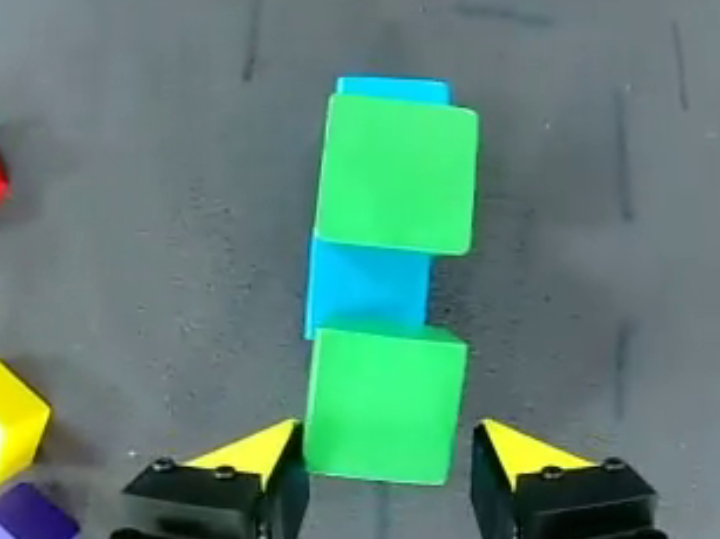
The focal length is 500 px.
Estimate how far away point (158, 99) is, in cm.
14.5
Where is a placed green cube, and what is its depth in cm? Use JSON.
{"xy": [383, 383], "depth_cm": 9.2}
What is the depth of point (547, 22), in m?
0.159
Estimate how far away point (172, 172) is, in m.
0.144
